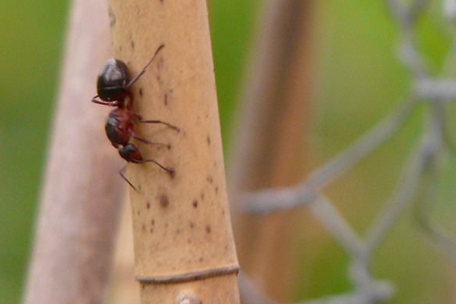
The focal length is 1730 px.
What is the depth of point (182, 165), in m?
0.142
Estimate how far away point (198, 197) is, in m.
0.143
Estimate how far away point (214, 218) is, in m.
0.144
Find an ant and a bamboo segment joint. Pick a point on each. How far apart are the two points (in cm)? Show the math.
Ant: pixel (125, 113), depth ≈ 14.7 cm
Bamboo segment joint: pixel (190, 275), depth ≈ 14.4 cm
Difference across the image ≈ 1.5 cm
Depth difference = 14.7 − 14.4 = 0.3 cm
Straight-line distance = √(difference across the image² + depth difference²) = √(1.5² + 0.3²) = 1.5 cm
